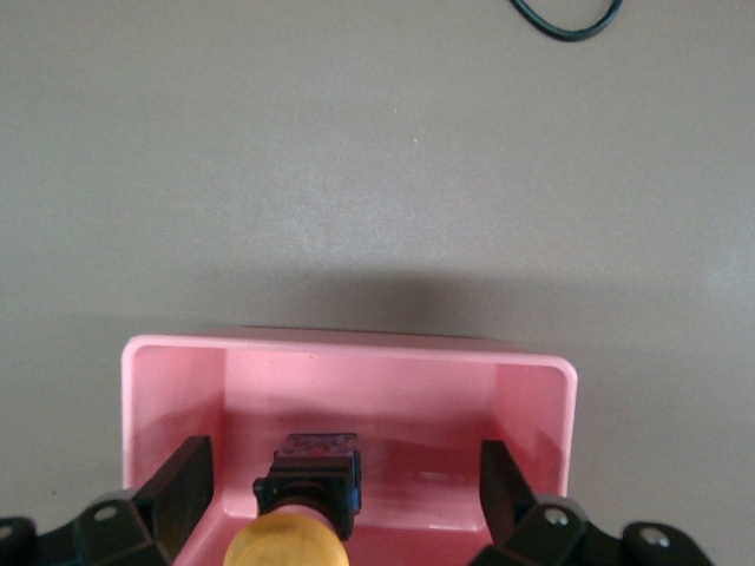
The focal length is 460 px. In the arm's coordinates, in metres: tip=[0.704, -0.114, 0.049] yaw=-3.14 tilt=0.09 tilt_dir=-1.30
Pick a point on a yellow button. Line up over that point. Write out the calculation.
Yellow button: pixel (295, 528)
Where the gripper would land: (359, 408)
Error right in the picture: about -0.015 m
Error up in the picture: about -0.013 m
Picture right, in the arm's axes = (cos(yaw), sin(yaw)) = (cos(-3.14), sin(-3.14)) = (-1.000, -0.002)
Picture up, in the arm's axes = (-sin(yaw), cos(yaw)) = (0.002, -1.000)
Move = error right * picture right + error up * picture up = -0.015 * (-1.000, -0.002) + (-0.013) * (0.002, -1.000) = (0.015, 0.013) m
Target = tip + move = (0.704, -0.114) + (0.015, 0.013) = (0.719, -0.101) m
Distance to move = sqrt(0.015^2 + 0.013^2) = 0.01985 m
Lined up already (within 0.02 m)? 0.01985 < 0.02, so yes
